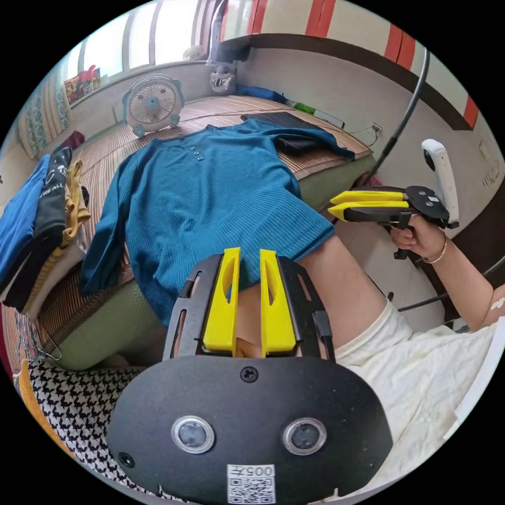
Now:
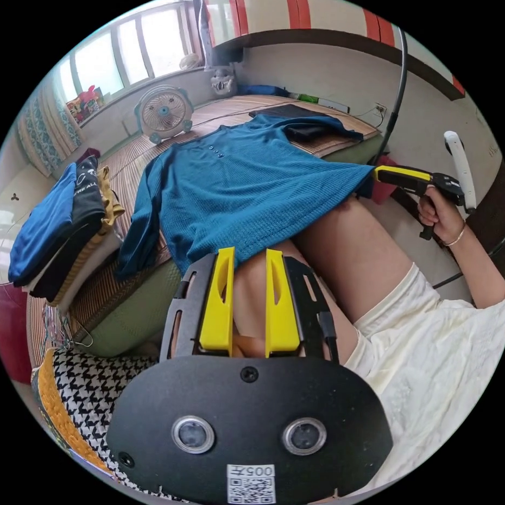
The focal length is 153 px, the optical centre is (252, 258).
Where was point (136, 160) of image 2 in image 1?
[115, 152]
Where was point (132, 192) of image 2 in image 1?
[103, 191]
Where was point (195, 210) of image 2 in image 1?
[162, 223]
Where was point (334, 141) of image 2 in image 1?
[325, 158]
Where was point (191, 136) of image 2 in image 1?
[176, 133]
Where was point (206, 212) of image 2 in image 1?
[174, 226]
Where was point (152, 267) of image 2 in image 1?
[115, 287]
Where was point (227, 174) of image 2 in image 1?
[203, 181]
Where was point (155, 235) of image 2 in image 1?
[119, 249]
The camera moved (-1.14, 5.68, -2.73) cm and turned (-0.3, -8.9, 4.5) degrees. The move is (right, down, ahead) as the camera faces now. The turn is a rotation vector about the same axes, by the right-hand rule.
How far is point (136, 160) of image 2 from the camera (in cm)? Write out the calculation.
Same point in image 1: (115, 152)
Lens distortion: too large to triangulate
Depth by eye ≈ 59.1 cm
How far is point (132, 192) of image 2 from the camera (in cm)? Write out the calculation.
Same point in image 1: (103, 191)
Lens distortion: too large to triangulate
Depth by eye ≈ 43.8 cm
